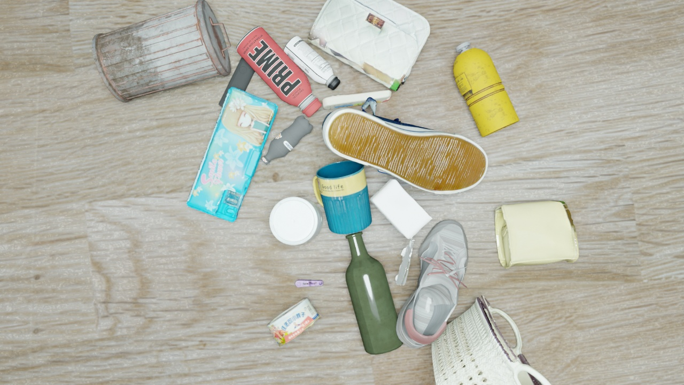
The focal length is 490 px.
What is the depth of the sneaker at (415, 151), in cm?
83.4
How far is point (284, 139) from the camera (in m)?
0.872
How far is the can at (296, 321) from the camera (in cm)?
85.2
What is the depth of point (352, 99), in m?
0.879
